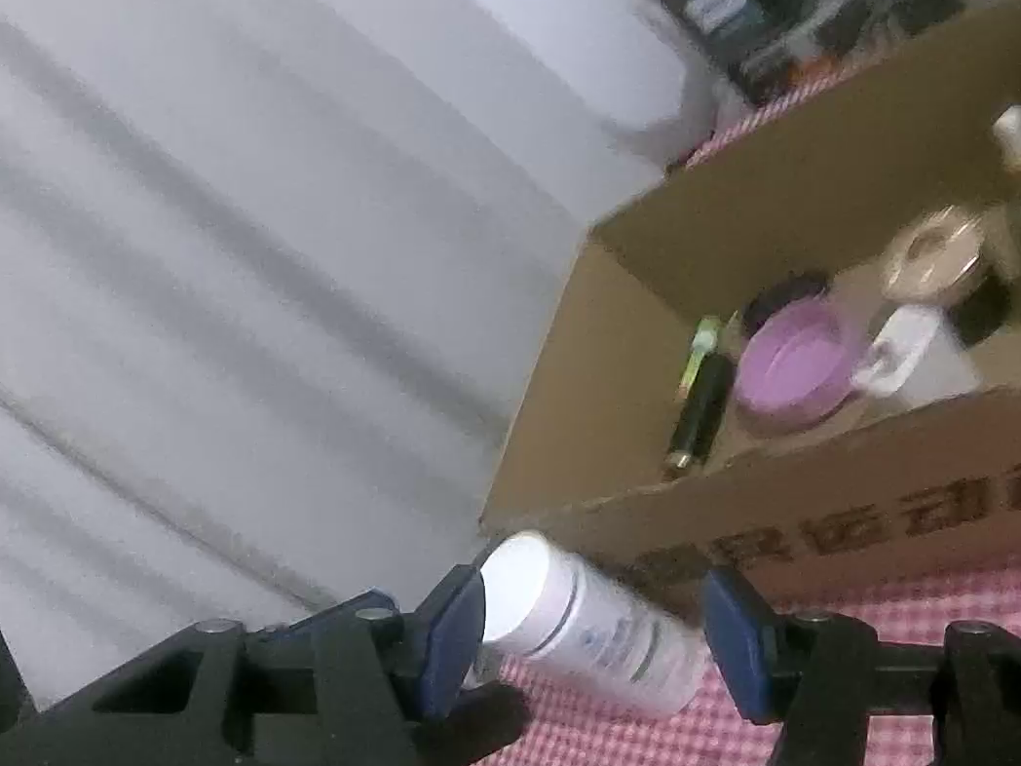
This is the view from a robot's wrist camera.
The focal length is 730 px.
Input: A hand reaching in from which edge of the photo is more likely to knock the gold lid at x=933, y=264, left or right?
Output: right
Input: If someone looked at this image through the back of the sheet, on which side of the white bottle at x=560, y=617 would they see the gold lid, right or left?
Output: left
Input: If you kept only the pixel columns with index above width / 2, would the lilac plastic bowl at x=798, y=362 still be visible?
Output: yes
